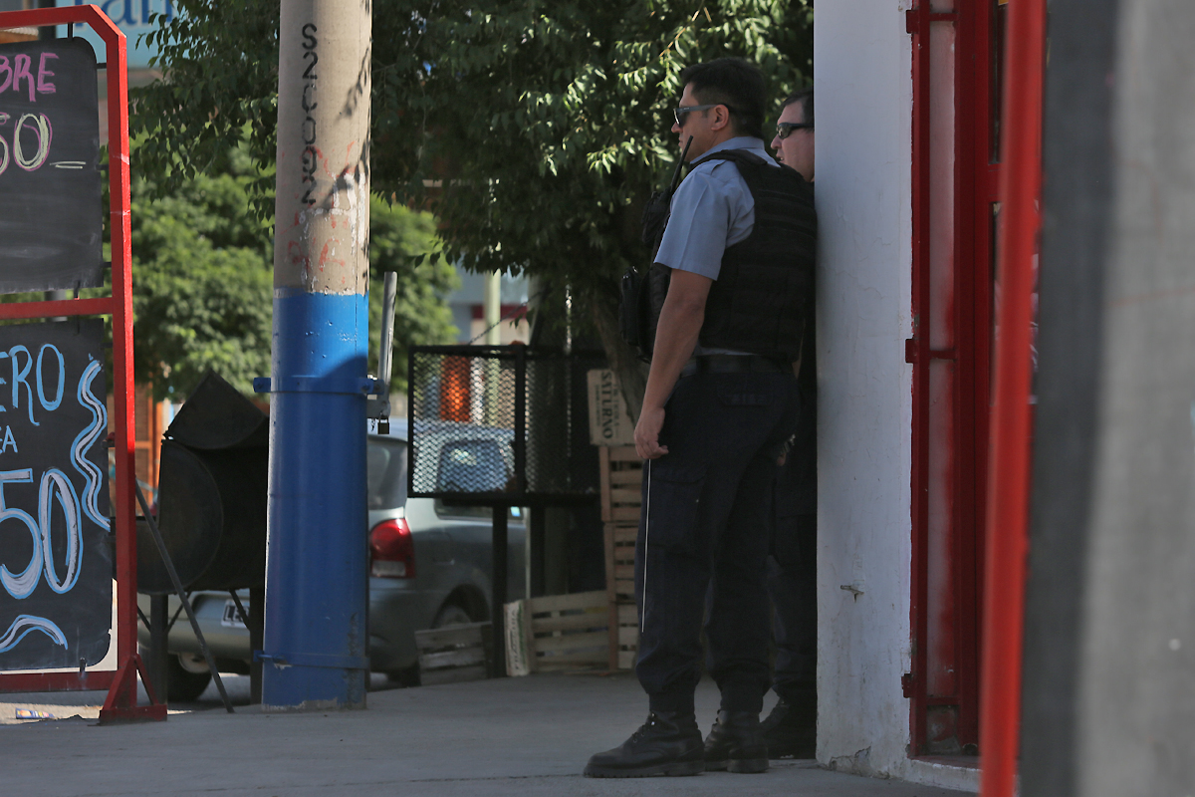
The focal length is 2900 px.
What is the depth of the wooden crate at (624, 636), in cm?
1598.4
